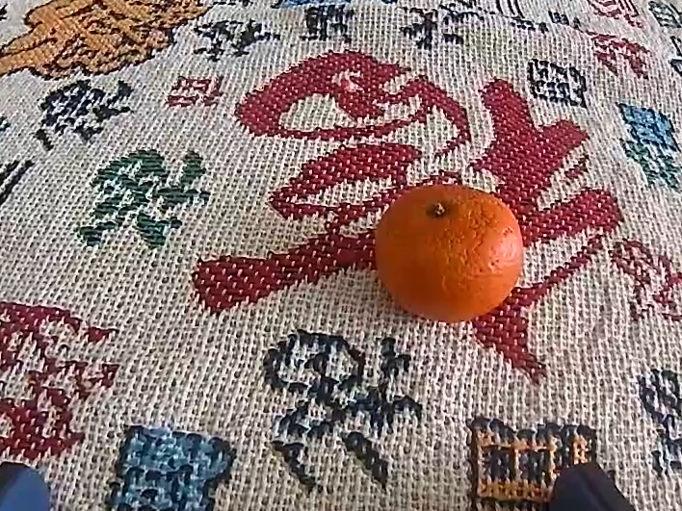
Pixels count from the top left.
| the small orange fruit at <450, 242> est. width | 3.3 cm |
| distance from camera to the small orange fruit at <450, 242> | 12.1 cm |
